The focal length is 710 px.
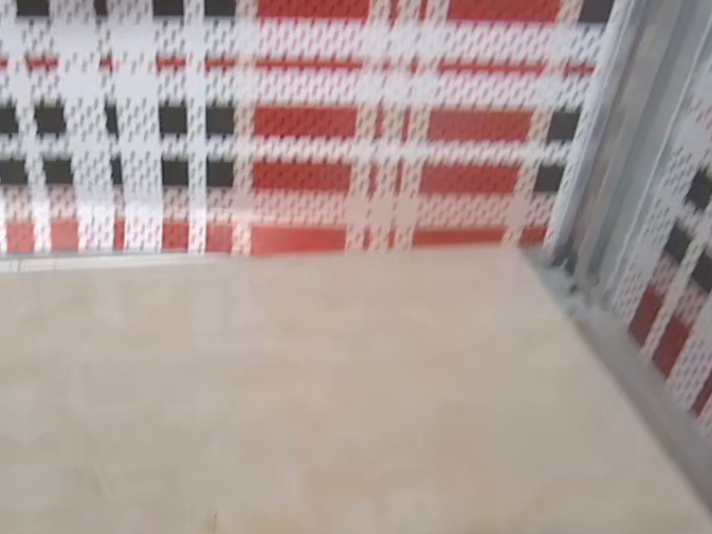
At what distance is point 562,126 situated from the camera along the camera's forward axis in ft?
1.710

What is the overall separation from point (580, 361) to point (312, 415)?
15.9cm

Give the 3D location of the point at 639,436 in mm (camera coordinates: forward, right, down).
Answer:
(377, 137, 82)

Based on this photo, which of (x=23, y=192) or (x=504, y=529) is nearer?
(x=504, y=529)

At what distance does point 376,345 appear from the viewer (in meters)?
0.413

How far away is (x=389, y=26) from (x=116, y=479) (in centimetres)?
30.6

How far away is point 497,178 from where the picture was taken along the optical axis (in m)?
0.530

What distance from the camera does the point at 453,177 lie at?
0.522 m

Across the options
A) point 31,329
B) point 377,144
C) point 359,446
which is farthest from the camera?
point 377,144

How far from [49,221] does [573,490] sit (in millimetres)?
372

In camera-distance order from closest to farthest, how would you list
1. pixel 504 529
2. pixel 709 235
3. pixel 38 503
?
pixel 38 503 < pixel 504 529 < pixel 709 235

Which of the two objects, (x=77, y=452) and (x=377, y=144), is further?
(x=377, y=144)

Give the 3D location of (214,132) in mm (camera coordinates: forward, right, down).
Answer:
(483, -98, -81)

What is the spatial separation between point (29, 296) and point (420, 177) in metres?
0.272

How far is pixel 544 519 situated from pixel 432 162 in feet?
0.849

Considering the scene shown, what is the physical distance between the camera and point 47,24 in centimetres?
42.7

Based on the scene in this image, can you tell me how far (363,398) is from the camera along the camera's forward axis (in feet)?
1.229

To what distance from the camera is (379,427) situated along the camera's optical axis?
1.175 ft

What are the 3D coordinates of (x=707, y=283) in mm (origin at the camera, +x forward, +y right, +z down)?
(464, 201, 14)

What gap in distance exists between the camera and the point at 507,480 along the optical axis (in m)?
0.339

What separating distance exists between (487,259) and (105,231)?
10.41 inches

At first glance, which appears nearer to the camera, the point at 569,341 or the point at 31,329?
the point at 31,329

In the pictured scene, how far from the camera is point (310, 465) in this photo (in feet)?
1.084
